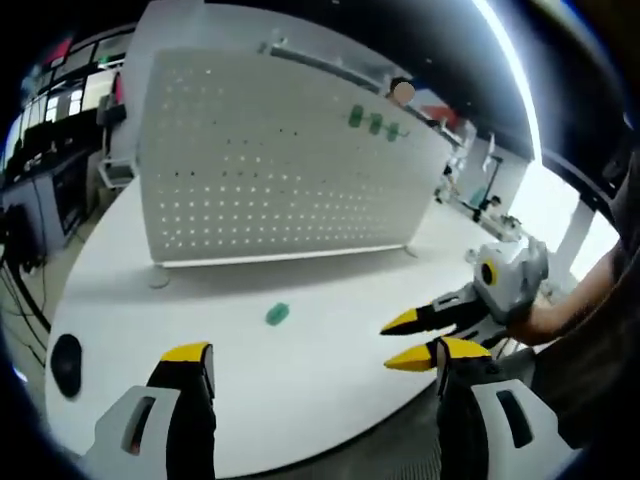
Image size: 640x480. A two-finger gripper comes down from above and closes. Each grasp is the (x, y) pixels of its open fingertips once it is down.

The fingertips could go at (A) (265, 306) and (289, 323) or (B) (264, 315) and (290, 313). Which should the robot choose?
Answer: A

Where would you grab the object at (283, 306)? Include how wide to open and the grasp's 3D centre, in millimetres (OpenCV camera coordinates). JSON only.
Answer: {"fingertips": [[267, 307], [287, 322]], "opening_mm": 43, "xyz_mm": [-74, 113, 325]}

